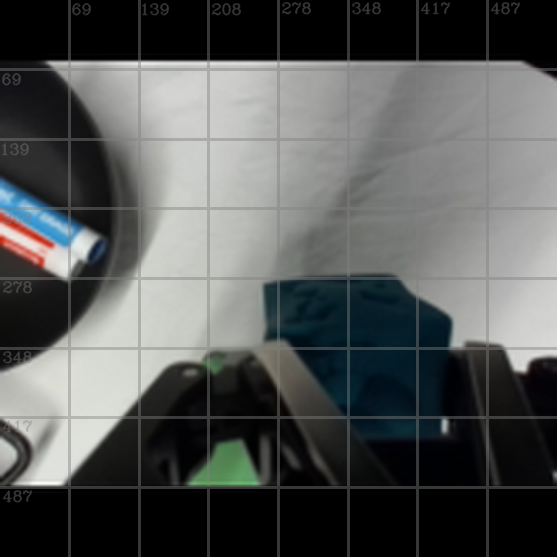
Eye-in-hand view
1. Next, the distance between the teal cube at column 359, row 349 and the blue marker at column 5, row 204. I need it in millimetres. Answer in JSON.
{"estimate_mm": 216}
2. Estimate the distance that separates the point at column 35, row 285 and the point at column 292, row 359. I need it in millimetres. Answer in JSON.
{"estimate_mm": 215}
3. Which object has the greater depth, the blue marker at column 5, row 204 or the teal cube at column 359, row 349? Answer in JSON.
{"estimate": "blue marker"}
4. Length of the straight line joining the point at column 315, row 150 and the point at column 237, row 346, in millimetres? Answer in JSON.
{"estimate_mm": 134}
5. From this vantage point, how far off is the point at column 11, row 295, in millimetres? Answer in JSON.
{"estimate_mm": 249}
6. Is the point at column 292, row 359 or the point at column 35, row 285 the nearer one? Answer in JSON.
{"estimate": "point at column 292, row 359"}
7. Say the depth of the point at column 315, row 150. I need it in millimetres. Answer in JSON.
{"estimate_mm": 254}
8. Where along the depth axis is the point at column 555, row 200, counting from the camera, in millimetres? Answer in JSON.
{"estimate_mm": 266}
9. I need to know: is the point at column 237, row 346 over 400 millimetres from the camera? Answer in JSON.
{"estimate": false}
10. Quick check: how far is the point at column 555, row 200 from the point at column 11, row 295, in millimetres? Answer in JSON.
{"estimate_mm": 347}
